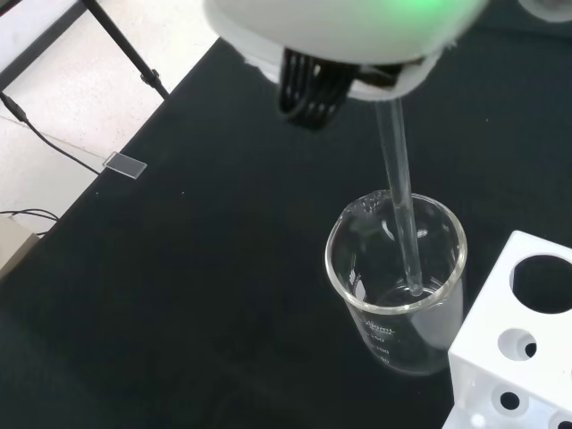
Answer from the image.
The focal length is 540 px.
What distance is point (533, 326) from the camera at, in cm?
~23.4 centimeters

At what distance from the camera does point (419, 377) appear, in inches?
~12.7 inches

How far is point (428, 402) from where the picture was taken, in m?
~0.313 meters

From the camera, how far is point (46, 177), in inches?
~67.1 inches

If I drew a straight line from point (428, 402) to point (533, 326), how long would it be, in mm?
~101 millimeters

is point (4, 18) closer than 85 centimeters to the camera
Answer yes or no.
no

